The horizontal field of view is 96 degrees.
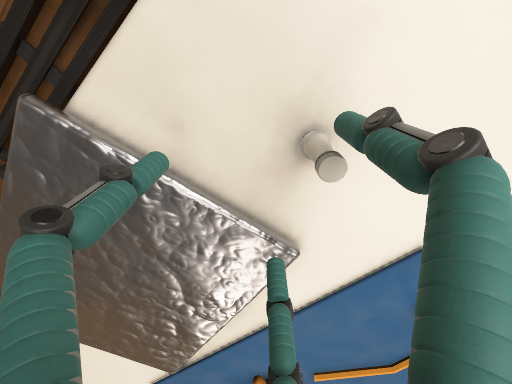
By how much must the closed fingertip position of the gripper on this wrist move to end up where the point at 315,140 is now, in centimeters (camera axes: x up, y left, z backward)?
(3.6, -4.1, 0.2)

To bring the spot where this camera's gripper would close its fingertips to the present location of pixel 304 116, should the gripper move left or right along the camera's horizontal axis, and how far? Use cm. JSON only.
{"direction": "right", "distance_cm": 3.5}

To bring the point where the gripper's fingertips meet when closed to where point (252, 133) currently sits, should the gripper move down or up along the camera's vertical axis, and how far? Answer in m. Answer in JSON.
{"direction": "up", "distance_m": 0.046}

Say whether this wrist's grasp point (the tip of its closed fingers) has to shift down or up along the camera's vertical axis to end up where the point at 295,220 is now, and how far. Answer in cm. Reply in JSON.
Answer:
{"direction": "down", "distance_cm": 2.8}

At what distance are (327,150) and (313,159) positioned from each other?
1.2cm

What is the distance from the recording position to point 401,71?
16.0 cm

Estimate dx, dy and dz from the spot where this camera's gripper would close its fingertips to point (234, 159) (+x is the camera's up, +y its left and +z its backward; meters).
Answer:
(0.027, 0.020, -0.027)

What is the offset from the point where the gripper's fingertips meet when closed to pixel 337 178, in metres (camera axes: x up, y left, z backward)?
(0.007, -0.047, 0.027)

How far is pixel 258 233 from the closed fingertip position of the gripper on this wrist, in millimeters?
61

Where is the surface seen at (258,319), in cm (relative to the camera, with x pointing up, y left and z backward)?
(-16.5, -0.3, -29.8)

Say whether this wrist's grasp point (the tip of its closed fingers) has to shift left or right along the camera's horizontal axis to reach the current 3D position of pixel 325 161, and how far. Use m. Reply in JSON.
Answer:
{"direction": "right", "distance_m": 0.039}

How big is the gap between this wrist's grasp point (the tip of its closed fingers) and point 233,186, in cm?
4.5

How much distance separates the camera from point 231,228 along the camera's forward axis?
211mm

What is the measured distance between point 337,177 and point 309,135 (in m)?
0.051

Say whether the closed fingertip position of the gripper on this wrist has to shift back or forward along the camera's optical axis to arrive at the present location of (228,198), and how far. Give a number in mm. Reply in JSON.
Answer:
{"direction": "forward", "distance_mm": 45}

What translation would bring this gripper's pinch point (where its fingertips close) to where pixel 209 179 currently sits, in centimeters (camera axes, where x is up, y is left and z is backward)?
(1.0, 4.3, -3.6)

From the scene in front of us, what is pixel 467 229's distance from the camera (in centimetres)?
4.8

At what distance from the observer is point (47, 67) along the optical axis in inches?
31.90

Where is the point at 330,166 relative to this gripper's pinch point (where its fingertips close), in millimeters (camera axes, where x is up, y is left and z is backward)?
(14, -42, 31)
